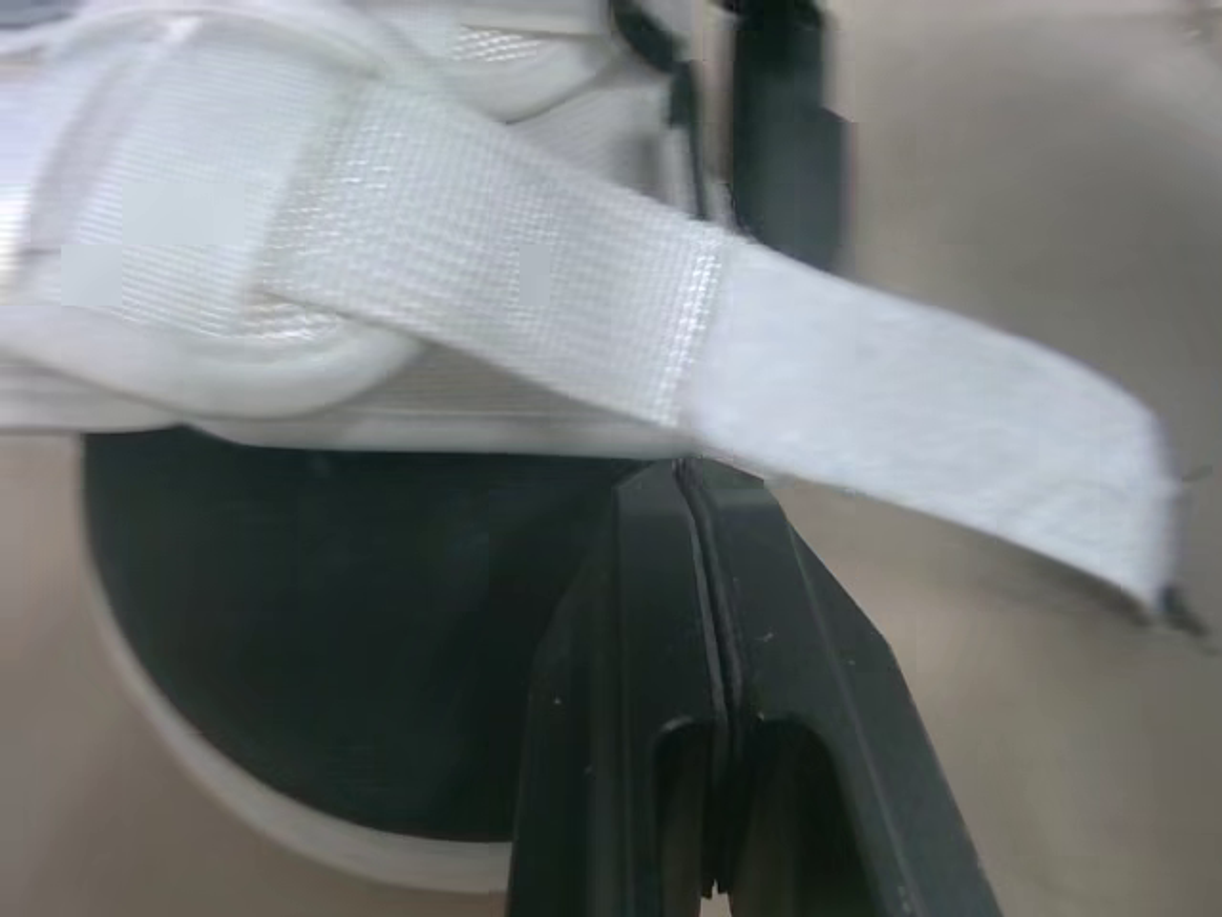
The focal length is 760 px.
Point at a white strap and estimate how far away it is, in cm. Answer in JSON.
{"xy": [222, 287], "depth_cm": 8.2}
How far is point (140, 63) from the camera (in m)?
0.09
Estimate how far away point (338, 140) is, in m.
0.09
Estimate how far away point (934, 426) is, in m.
0.10
